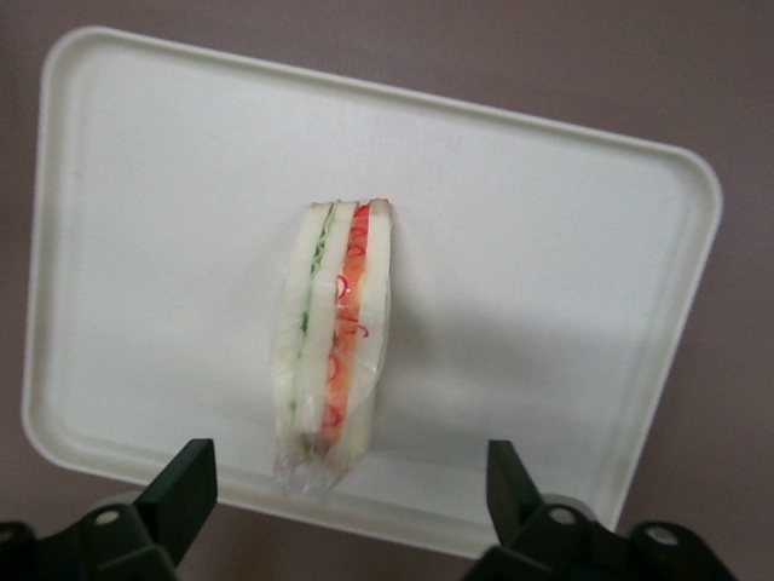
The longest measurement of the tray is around 39 cm.
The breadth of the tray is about 27 cm.
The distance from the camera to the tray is 27 cm.
